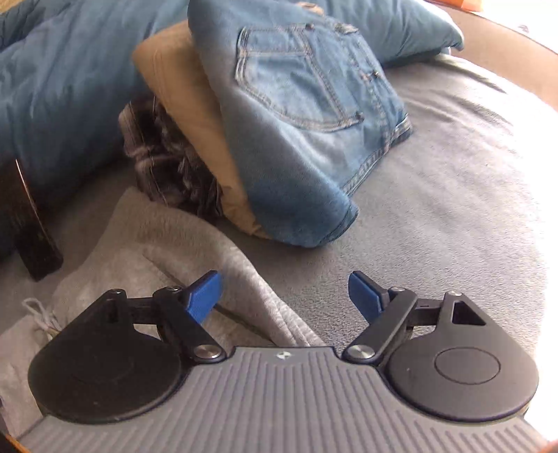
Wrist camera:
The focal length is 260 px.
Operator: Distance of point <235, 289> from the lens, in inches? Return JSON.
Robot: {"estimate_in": 7.5}
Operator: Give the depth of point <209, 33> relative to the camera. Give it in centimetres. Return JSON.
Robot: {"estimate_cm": 16.8}
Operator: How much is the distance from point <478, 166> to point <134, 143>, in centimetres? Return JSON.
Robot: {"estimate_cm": 42.4}
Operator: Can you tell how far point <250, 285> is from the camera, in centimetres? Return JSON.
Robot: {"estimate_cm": 18.4}
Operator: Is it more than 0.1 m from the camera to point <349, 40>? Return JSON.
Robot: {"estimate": true}
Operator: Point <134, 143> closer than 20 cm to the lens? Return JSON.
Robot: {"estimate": false}
